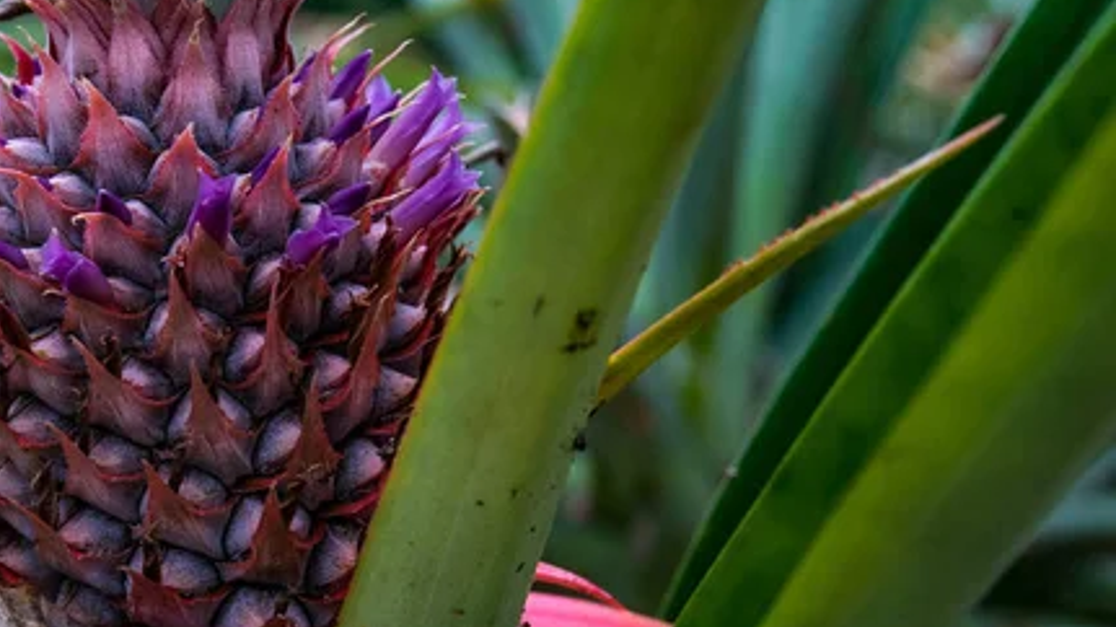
<question>From this vantage point, how far off is the long green leaf located at (765, 270) in meters? Reply in plain English.</question>
<answer>Looks like 0.332 meters.</answer>
<question>From the camera, how far is the young pineapple located at (172, 278) in meters? Reply in plain English.</question>
<answer>About 0.352 meters.</answer>
<question>The spot at (469, 617) is how far from the camera in meters? Reply in plain English.</question>
<answer>About 0.321 meters from the camera.</answer>
